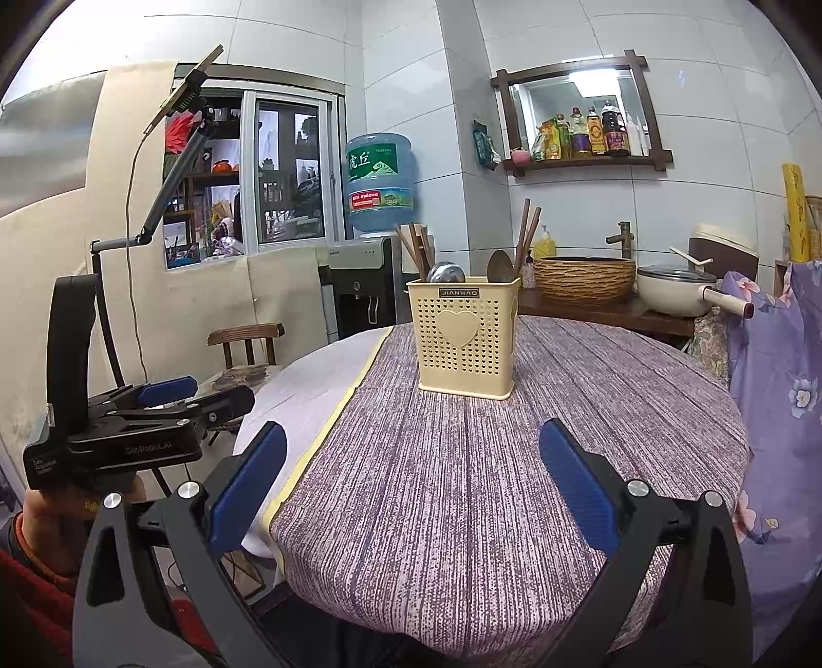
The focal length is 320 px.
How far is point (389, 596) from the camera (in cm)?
14.9
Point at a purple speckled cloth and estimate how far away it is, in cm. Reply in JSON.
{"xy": [426, 522], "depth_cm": 21.4}
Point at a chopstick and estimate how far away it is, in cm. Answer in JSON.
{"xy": [520, 258], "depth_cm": 39.3}
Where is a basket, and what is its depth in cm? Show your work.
Pixel: (463, 323)
Opposite edges: (415, 334), (514, 339)
Span in the image = √((514 - 415)² + (339 - 334)²) = 99 px
Actual span ≈ 13.3 cm
Distance from the camera = focal length × actual span / span in the image = 320 × 13.3 / 99 = 43.0 cm
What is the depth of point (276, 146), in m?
1.06
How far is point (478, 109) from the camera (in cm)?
109.2
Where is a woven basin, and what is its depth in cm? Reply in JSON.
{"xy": [563, 279], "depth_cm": 88.8}
